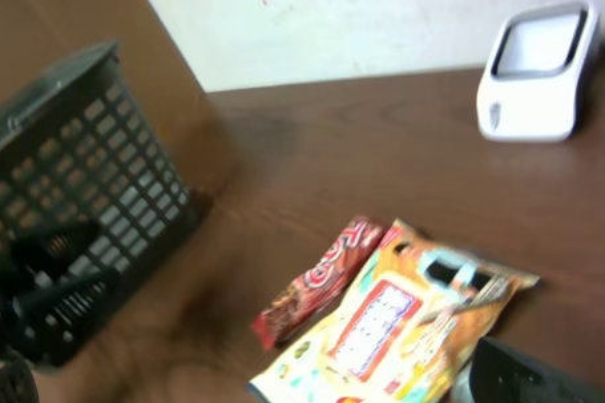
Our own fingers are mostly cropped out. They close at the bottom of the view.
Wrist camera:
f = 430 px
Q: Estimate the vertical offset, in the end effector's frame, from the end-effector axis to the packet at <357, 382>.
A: down: 17.8 cm
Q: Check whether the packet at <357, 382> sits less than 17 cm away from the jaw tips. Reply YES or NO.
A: NO
